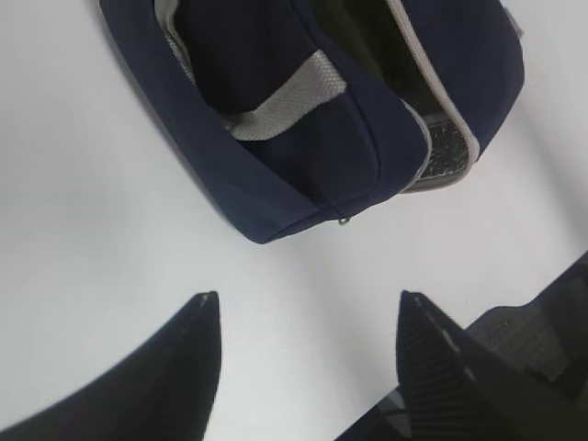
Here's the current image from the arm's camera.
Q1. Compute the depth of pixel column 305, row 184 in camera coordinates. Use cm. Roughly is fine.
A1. Somewhere near 25 cm.

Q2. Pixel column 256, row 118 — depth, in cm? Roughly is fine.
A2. Roughly 24 cm.

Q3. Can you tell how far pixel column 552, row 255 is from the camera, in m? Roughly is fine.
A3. About 0.54 m.

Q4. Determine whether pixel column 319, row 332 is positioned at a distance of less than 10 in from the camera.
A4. no

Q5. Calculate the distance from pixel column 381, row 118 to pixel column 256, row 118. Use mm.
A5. Estimated: 76 mm.

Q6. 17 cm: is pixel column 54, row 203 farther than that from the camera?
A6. yes

